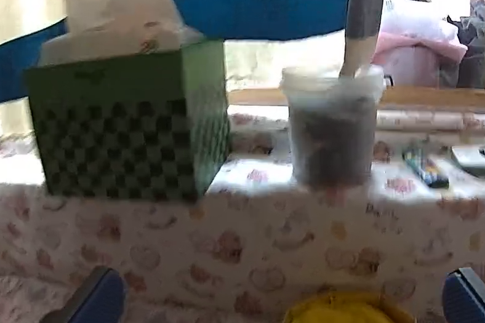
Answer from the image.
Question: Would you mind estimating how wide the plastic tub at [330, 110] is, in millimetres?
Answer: approximately 78 millimetres

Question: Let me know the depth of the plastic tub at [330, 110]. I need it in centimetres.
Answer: approximately 31.9 centimetres

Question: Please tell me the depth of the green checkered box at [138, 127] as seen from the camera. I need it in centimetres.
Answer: approximately 29.8 centimetres

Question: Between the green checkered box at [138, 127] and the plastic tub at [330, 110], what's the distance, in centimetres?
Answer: approximately 16.3 centimetres

